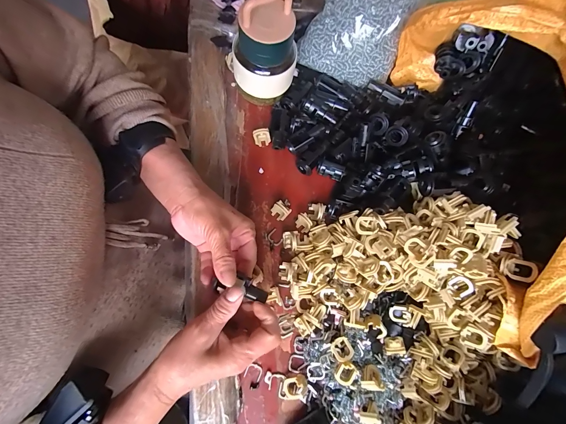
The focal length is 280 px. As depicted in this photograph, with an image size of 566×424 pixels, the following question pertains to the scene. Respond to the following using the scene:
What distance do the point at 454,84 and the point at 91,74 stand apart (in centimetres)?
43.9

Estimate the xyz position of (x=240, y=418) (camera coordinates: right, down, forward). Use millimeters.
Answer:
(-47, 228, 308)

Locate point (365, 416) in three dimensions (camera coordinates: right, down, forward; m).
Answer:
(0.089, 0.219, 0.299)

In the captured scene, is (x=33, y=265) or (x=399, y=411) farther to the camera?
(x=399, y=411)

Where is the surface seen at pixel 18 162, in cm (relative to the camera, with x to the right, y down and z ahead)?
(-18.0, -3.4, 19.0)

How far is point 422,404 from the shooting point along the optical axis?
31.5 cm

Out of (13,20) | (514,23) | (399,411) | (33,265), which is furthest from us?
(399,411)

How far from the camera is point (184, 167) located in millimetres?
284

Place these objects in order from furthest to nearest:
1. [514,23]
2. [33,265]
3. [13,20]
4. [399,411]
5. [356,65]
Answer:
[356,65] → [399,411] → [514,23] → [13,20] → [33,265]

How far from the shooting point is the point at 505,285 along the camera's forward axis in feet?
0.964

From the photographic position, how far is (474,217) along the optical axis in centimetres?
29.9

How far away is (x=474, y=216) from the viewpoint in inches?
11.76

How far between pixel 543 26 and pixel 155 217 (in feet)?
1.439

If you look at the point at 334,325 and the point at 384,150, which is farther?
the point at 384,150

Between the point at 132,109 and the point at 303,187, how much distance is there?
0.215m

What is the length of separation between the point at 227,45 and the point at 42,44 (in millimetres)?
219

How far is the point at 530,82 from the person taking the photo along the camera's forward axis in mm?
386

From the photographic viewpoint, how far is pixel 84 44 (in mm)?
262

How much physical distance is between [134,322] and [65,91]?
247mm

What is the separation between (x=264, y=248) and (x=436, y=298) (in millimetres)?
208

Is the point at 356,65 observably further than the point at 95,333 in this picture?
Yes

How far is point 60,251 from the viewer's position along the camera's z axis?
202 mm

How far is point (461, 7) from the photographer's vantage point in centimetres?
26.3
